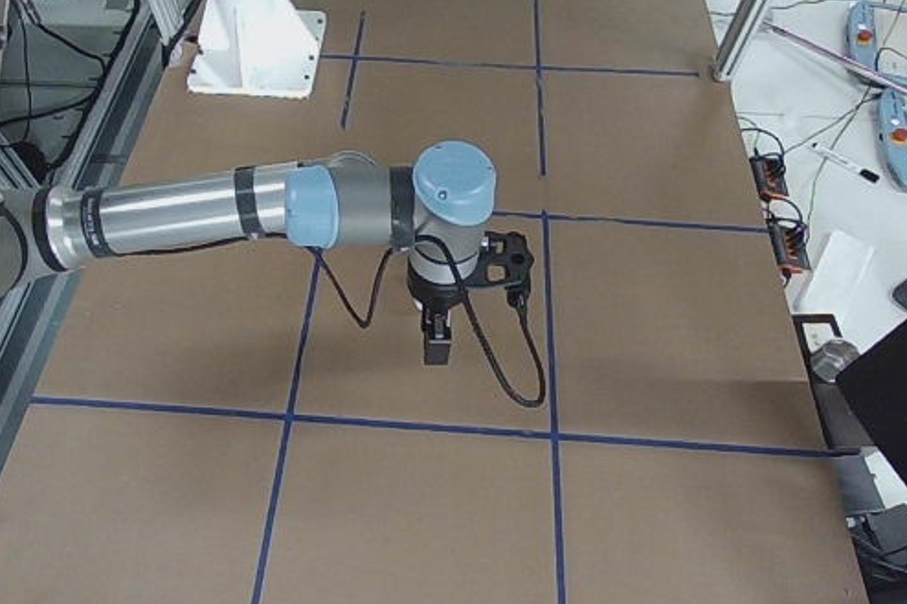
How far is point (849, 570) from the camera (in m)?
0.907
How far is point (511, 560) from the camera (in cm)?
91.1
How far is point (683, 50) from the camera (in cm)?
150.5
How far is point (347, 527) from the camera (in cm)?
93.5
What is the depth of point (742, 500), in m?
0.955
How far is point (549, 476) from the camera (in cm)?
97.7
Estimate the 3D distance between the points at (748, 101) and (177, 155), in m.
1.257
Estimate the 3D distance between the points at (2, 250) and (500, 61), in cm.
108.9
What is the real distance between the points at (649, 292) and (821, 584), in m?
0.463
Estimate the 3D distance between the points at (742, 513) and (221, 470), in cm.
73.8
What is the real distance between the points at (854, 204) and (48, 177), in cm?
223.7
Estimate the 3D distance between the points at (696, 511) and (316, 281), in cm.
67.0
